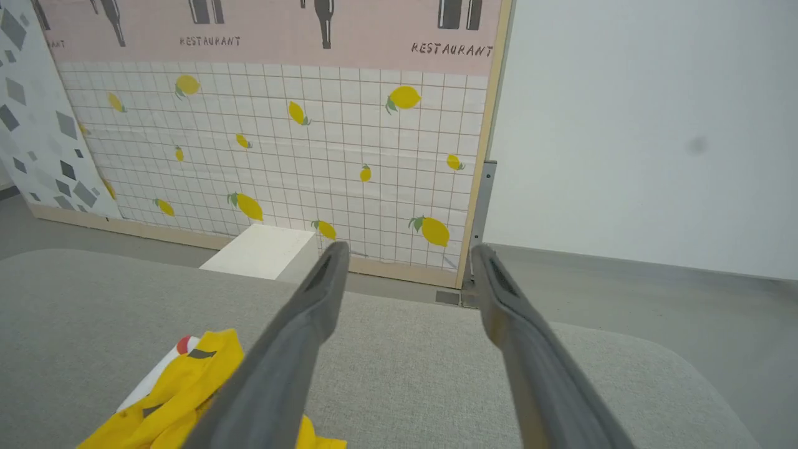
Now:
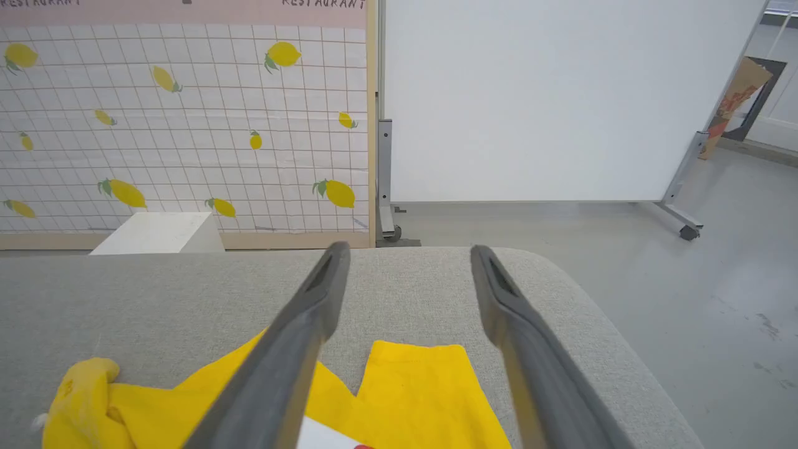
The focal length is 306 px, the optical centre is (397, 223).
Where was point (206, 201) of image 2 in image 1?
[312, 222]
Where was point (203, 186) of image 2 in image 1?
[312, 209]
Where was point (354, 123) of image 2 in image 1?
[461, 166]
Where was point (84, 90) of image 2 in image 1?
[231, 117]
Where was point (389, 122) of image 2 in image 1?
[493, 164]
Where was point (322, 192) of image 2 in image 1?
[417, 227]
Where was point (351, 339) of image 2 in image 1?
[468, 426]
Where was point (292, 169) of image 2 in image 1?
[393, 202]
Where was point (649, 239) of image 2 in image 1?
[794, 330]
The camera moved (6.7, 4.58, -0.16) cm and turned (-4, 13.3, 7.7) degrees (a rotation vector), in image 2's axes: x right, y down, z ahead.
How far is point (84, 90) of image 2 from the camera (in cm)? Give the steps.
In image 1: (231, 117)
Lens distortion: too large to triangulate
Depth ≈ 68.1 cm
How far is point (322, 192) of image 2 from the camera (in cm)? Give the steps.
In image 1: (417, 227)
Lens distortion: small
Corrected for the turn = (417, 227) rotated by (4, -13.3, -7.7) degrees = (345, 208)
Disparity in x = 345 - 322 = 23 px
Pixels from centre = 345 - 397 = -52 px
Depth = (focal length * move right - pixels from centre * move ahead) / disparity = (306 * 6.7 - (-52) * (-0.16)) / 23 = (2050.2 - 8.32) / 23 = 2041.88 / 23 = 88.8 cm
